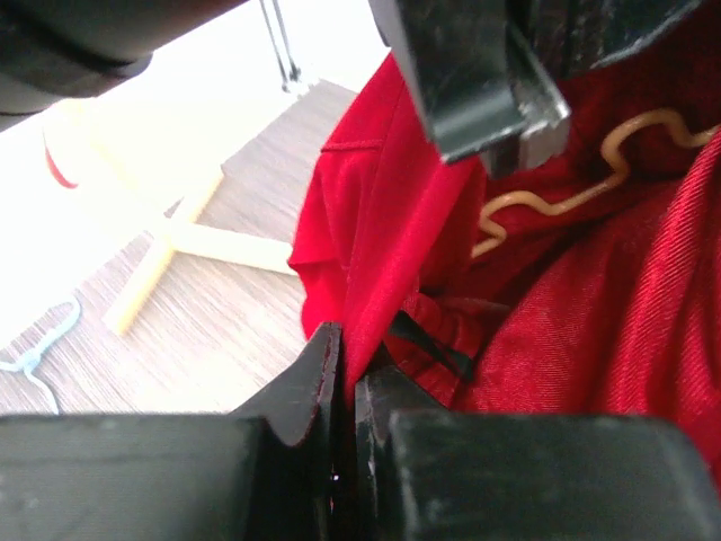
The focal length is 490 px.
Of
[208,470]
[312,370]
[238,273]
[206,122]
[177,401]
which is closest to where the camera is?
[208,470]

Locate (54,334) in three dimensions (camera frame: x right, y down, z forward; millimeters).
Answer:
(-384, 80, 603)

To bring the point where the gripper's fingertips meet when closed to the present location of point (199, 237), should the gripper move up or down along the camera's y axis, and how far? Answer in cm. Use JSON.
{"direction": "up", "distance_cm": 6.2}

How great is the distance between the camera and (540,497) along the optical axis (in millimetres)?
30

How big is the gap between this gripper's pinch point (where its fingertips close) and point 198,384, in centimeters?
43.8

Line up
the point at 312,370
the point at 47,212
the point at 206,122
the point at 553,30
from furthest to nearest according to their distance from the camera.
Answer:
the point at 206,122
the point at 47,212
the point at 312,370
the point at 553,30

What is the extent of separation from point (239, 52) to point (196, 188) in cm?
24.7

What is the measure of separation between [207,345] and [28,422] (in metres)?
0.556

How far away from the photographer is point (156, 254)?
0.635m

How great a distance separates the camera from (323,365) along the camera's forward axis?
106mm

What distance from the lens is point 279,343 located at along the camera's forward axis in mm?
550

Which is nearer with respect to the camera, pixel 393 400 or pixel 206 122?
pixel 393 400

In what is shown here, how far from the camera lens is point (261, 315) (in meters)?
0.575

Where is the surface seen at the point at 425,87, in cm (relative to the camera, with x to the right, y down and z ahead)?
(0.8, -2.2, 5.9)

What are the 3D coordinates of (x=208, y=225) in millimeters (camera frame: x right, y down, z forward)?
(-209, -61, 670)

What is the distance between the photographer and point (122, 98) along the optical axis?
0.669 meters

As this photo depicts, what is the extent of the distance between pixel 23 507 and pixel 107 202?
0.795 m

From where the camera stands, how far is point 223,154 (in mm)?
755

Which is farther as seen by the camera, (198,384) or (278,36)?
(278,36)

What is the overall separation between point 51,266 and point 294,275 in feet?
1.288

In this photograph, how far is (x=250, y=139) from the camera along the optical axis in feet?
2.493

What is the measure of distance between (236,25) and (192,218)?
31.7 cm

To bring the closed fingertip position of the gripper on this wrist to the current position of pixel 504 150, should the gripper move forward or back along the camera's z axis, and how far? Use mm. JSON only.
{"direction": "back", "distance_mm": 87}

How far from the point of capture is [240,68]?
79.3 cm

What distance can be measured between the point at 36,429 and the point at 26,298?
798mm

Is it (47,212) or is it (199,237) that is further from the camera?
(47,212)

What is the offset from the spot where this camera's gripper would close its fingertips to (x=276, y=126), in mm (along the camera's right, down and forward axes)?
(-127, -246, 619)
